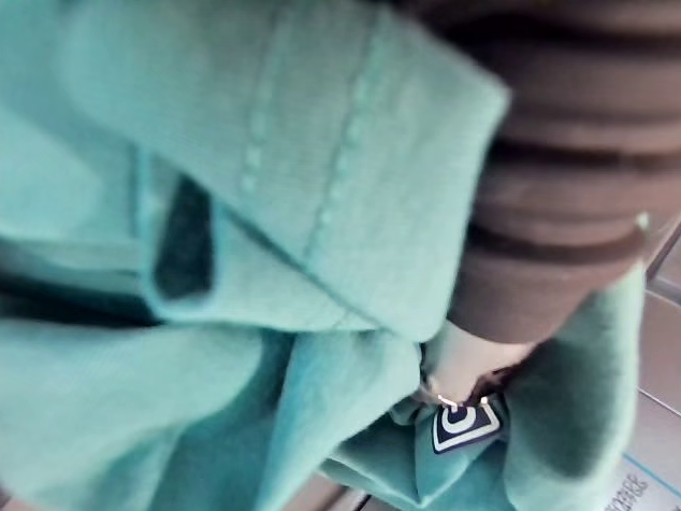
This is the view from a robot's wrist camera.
Work out whether the spot at (570,306) or the spot at (500,393) is the more distant one. Format: JSON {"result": "spot at (500,393)"}
What distance separates the spot at (245,271) from the camera in meters? Format: JSON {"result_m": 0.057}
What's the distance to the spot at (506,392) from the camera position in meters? Format: JSON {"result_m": 0.095}
Straight-line distance, the spot at (575,187) to the spot at (245,271) in meters? Format: JSON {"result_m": 0.057}
From the camera, how far is the spot at (283,311) in meters? Format: JSON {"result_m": 0.062}
